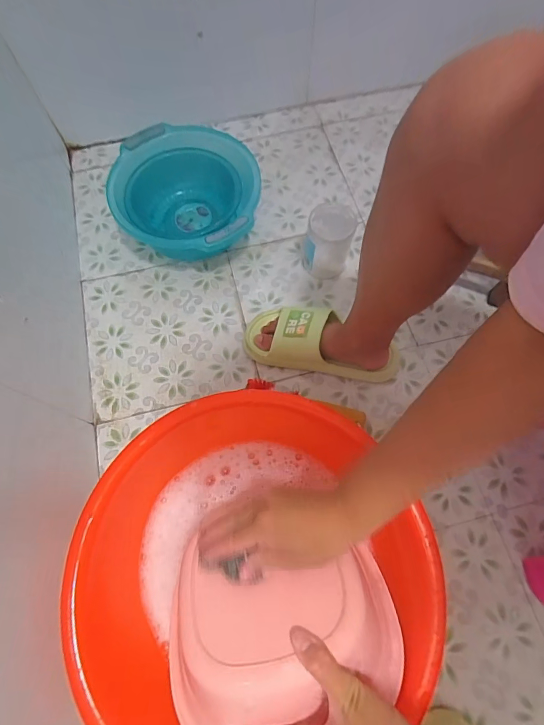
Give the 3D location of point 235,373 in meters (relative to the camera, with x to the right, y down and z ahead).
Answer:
(-0.068, 0.020, 0.694)

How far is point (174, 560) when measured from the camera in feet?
1.520

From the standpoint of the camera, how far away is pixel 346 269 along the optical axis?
0.778m

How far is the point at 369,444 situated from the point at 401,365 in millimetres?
327

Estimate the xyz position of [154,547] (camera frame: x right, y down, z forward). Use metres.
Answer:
(-0.147, 0.231, 0.467)

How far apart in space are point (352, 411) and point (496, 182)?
43.9 cm

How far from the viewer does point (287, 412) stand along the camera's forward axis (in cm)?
44.1

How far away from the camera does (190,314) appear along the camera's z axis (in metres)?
0.744

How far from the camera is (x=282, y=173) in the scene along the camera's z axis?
2.904 ft

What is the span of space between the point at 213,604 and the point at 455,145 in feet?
1.346

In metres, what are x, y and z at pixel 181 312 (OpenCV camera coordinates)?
(-0.181, -0.100, 0.748)

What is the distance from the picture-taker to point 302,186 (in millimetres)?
856

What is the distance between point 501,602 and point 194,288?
0.741m

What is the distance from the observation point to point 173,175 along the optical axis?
0.823m

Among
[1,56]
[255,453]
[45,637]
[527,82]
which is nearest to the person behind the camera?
[527,82]

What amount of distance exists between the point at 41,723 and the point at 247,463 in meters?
0.504

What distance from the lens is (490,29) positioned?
0.870m

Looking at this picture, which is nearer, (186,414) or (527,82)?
(527,82)

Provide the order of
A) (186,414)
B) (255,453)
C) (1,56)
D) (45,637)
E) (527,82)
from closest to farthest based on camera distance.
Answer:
(527,82) < (186,414) < (255,453) < (45,637) < (1,56)

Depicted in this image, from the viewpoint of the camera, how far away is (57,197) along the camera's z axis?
845 millimetres

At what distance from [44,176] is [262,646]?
997 millimetres

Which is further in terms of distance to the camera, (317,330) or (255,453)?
(317,330)
